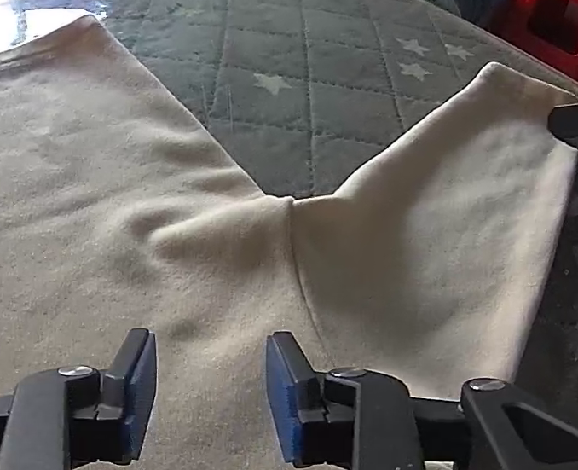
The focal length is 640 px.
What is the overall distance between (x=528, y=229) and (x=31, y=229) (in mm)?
214

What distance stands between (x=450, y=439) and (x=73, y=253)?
168 mm

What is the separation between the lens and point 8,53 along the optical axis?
319mm

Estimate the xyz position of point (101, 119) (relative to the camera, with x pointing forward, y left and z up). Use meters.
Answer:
(0.293, 0.090, 0.055)

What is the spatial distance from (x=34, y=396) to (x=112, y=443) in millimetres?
17

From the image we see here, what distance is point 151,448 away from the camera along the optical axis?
0.579 feet

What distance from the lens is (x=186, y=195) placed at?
262mm

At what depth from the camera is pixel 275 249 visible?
23.5cm

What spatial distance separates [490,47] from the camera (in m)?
0.461

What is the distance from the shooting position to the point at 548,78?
0.436 metres

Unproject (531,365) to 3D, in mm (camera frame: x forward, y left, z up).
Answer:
(232, -95, -51)

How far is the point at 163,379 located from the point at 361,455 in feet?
0.400

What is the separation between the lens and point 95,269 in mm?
224

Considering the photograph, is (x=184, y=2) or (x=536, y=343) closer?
(x=536, y=343)

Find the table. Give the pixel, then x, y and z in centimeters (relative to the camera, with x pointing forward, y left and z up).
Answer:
(292, 36), at (40.8, -0.4, 13.1)

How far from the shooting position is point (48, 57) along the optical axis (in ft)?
1.066

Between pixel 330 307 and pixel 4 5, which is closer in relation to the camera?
pixel 330 307

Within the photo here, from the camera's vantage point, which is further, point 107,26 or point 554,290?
point 107,26
